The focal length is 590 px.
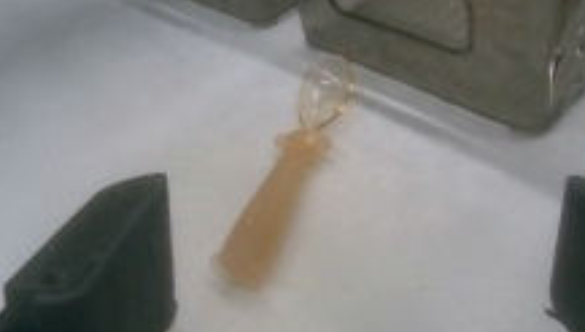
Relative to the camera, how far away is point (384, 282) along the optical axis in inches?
8.42

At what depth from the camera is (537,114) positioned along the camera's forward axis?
24.2cm

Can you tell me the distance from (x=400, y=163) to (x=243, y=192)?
0.230 feet

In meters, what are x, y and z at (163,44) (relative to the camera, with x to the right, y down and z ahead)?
(-0.081, -0.077, 0.373)

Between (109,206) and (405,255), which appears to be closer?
(109,206)

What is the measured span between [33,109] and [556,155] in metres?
0.284

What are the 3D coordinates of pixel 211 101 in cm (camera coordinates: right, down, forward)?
(-4.3, -3.5, 31.8)

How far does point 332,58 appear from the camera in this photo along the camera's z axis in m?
0.322

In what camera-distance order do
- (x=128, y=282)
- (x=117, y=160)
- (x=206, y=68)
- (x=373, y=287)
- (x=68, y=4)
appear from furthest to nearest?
(x=68, y=4) > (x=206, y=68) > (x=117, y=160) > (x=373, y=287) > (x=128, y=282)

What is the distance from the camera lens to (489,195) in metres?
0.233

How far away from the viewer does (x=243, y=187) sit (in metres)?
0.265

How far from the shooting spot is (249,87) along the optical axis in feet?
1.053

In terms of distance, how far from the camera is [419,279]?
211mm

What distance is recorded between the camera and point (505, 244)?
0.703 feet

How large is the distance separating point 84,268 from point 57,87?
31.8 cm

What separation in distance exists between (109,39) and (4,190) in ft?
0.445

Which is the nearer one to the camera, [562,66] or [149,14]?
[562,66]

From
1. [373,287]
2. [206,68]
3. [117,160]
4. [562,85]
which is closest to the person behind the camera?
[373,287]

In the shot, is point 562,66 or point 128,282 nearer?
point 128,282

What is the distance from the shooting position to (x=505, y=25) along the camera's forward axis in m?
0.222

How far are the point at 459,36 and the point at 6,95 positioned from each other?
0.270 m

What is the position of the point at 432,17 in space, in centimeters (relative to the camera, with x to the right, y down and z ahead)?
(7.2, -7.6, 30.0)

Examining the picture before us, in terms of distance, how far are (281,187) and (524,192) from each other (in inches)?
3.84
